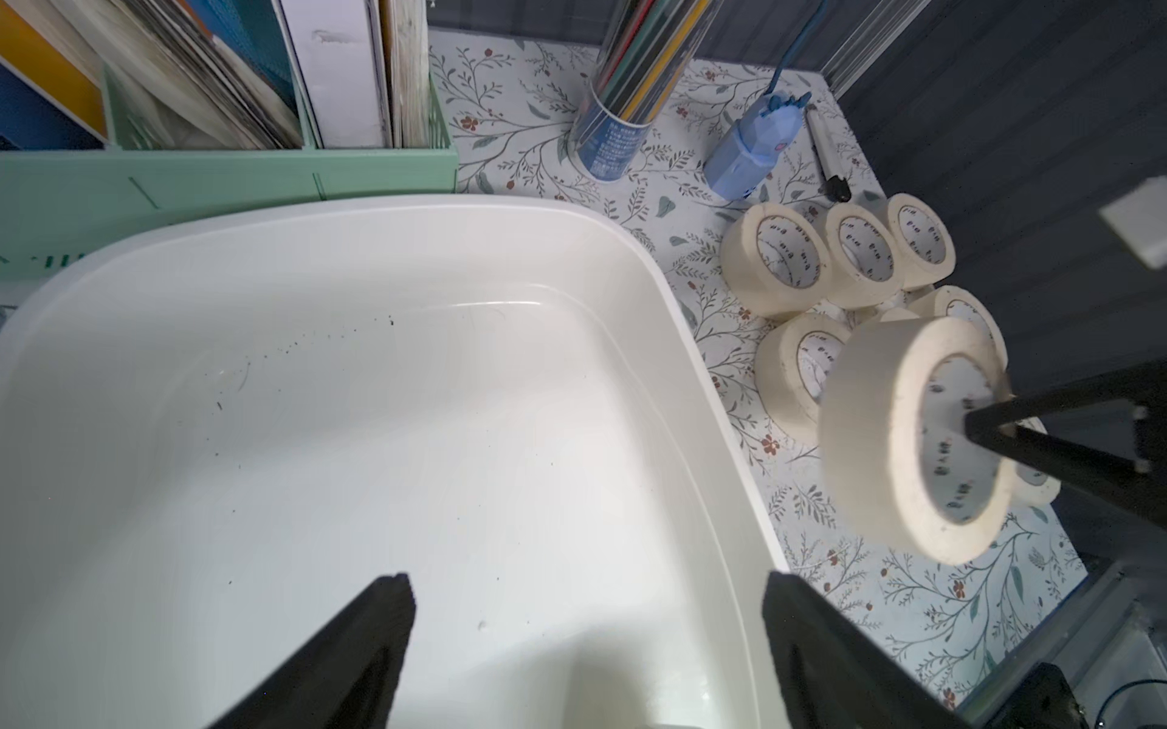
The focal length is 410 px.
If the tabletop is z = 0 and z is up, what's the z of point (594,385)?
about 0 mm
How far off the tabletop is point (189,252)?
about 84 mm
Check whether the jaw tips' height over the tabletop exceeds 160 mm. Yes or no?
yes
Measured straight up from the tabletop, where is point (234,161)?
about 87 mm
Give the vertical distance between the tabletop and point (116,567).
about 16 mm
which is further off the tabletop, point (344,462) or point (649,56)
point (649,56)
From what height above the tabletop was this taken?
about 304 mm
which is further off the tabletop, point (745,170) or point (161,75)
point (161,75)
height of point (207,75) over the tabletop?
about 106 mm
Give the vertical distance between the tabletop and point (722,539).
about 55 mm
